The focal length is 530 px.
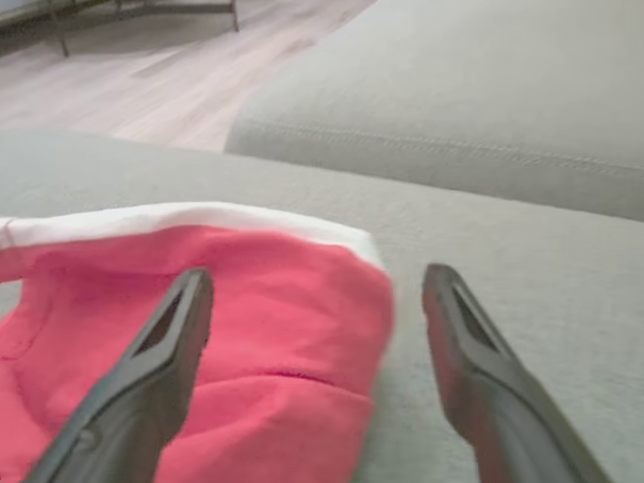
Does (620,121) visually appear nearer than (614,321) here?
No

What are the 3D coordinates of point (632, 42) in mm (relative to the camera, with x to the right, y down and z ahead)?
(381, -245, 645)

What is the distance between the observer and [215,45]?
2084 millimetres

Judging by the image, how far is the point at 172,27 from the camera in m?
2.373

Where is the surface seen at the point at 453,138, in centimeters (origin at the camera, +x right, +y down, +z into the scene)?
(12.8, -9.9, 51.1)

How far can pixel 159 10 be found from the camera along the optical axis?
88.94 inches

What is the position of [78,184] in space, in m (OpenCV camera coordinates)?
(-0.184, -0.043, 0.391)

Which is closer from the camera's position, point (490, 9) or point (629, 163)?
point (629, 163)

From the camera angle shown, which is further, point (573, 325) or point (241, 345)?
point (573, 325)

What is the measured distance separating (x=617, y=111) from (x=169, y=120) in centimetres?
121.4

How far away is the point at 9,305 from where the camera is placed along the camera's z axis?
10.66 inches

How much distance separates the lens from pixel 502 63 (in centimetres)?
58.5

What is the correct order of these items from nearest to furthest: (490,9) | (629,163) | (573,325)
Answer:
(573,325) → (629,163) → (490,9)

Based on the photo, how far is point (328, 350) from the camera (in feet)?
0.529

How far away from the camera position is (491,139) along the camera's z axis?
1.638 feet

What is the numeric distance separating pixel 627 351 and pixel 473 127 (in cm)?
32.9

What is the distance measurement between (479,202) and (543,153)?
6.74 inches

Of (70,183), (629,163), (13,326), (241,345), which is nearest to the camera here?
(241,345)

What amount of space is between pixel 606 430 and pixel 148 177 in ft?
1.116

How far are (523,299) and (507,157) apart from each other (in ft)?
0.882

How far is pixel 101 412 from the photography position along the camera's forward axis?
2.85 inches

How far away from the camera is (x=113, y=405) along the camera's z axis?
0.074 metres

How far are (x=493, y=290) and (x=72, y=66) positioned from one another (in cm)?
211.3
